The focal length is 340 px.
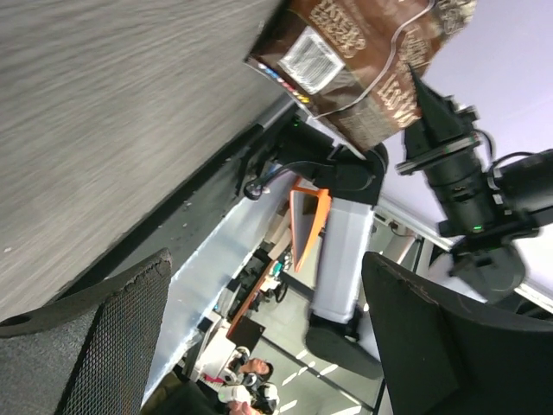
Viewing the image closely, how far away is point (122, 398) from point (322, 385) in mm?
4261

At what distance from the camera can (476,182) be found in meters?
0.340

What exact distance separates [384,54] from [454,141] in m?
0.111

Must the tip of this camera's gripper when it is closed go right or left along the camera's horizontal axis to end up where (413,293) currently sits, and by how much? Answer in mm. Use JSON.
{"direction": "right", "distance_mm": 40}

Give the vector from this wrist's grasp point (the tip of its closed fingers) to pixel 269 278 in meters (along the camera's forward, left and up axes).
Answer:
(2.898, 0.070, -0.603)

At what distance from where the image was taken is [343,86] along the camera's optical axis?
0.264 metres

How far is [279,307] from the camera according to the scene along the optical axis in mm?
3850

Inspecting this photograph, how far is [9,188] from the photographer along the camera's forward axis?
0.118 metres

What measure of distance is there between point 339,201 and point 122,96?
0.312 meters

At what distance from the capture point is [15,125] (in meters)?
0.108

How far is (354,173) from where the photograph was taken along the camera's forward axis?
0.384m

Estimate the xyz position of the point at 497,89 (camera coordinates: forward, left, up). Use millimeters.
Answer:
(570, -374, 204)

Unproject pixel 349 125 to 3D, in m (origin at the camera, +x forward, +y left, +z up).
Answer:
(0.291, -0.062, 0.072)

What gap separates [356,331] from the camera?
0.491 meters

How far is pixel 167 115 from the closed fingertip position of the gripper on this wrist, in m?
0.097

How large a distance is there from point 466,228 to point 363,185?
121 millimetres

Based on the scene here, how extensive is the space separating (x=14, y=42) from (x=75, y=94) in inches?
1.13

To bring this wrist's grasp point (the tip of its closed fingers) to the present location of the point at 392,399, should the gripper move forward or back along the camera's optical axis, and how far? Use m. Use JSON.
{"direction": "back", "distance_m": 0.044}

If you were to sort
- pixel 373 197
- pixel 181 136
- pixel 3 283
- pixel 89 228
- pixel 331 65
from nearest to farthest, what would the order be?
pixel 3 283, pixel 89 228, pixel 181 136, pixel 331 65, pixel 373 197

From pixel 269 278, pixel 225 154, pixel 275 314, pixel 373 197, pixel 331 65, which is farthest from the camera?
pixel 275 314

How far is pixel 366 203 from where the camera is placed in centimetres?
40.8

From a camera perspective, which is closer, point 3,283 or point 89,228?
point 3,283

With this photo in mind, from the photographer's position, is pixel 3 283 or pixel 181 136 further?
pixel 181 136

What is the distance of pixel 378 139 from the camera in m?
0.304

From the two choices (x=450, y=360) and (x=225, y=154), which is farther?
(x=225, y=154)

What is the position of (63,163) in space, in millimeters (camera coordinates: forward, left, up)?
(135, 86, 18)

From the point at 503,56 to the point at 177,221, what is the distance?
573 mm
